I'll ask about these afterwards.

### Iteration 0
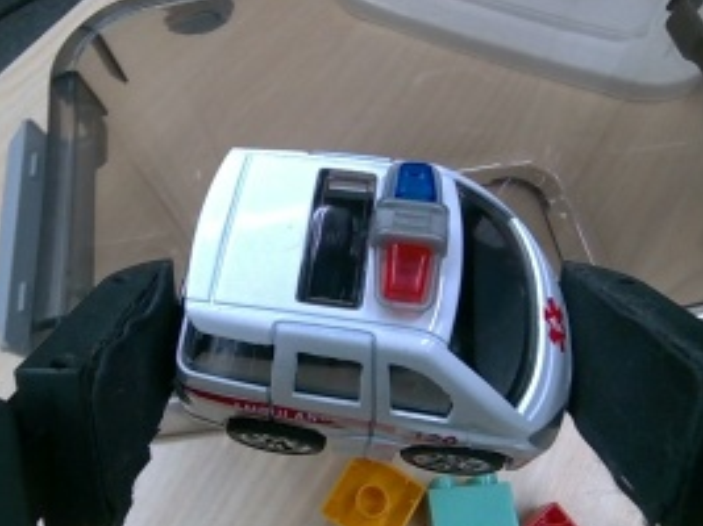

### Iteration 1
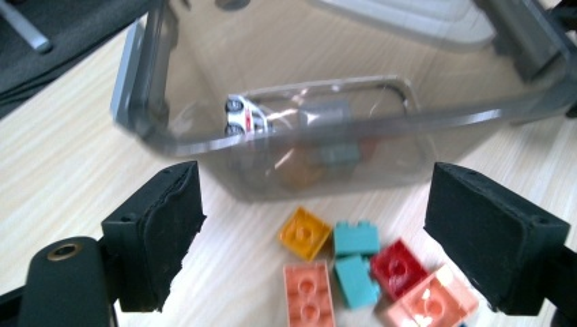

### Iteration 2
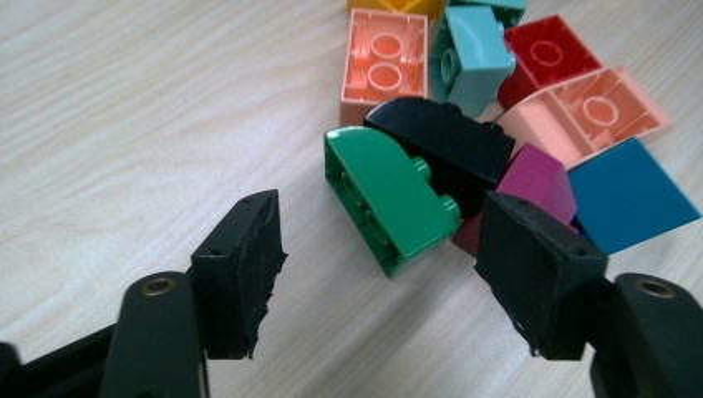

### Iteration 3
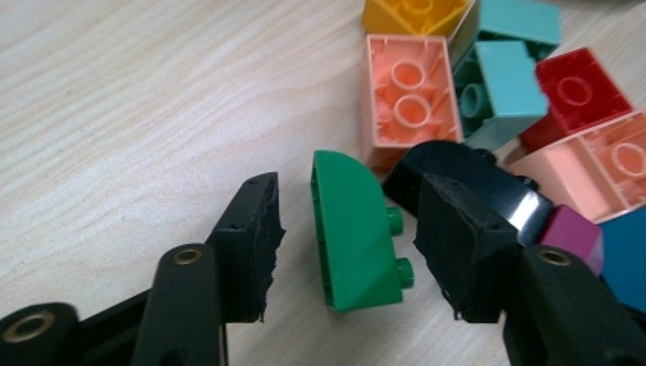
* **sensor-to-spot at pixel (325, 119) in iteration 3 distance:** 143 millimetres
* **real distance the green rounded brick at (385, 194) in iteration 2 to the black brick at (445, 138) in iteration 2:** 29 millimetres
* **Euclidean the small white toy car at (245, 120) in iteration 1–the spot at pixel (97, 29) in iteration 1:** 1592 millimetres
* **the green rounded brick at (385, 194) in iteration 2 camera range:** 109 millimetres
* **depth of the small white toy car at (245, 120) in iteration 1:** 254 millimetres
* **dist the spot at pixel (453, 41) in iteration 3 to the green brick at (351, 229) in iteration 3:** 106 millimetres
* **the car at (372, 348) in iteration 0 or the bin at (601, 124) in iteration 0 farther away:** The bin
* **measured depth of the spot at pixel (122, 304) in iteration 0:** 81 millimetres
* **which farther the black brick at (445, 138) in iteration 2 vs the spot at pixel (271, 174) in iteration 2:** The spot at pixel (271, 174) in iteration 2
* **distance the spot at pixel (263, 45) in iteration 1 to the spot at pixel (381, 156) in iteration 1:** 237 millimetres
